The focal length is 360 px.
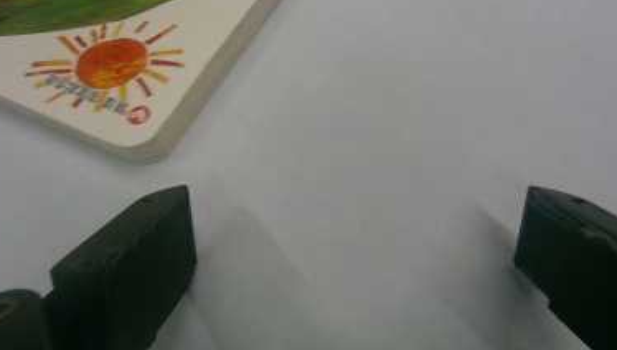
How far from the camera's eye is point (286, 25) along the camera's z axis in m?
0.142

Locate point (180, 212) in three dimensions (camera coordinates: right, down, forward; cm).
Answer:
(-2.7, 0.8, 7.7)

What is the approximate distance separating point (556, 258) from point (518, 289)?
0.026m

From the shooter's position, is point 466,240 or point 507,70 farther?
point 507,70

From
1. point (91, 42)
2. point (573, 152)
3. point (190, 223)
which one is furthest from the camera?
point (91, 42)

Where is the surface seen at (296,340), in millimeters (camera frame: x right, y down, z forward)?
(-3, 42, 89)

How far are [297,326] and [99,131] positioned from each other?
0.283ft

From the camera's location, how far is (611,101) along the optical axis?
0.394ft

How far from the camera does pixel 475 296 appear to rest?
9.3 centimetres

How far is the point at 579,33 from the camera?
135mm

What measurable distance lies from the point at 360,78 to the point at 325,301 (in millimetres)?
77

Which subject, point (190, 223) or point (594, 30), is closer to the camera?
point (190, 223)

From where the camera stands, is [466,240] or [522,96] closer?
[466,240]

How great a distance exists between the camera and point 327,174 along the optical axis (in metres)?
0.111

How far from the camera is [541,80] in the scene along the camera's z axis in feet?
0.411

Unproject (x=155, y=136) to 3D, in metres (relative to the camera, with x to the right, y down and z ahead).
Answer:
(-0.048, -0.012, 0.114)

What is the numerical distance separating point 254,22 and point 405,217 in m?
0.095

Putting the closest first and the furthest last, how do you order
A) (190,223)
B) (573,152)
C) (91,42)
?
(190,223) → (573,152) → (91,42)

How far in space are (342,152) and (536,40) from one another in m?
0.091

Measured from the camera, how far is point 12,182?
11.3cm

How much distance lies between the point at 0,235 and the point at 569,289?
0.476 feet

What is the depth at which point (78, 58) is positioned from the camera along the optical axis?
13.1 centimetres

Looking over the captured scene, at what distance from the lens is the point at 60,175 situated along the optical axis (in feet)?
0.374
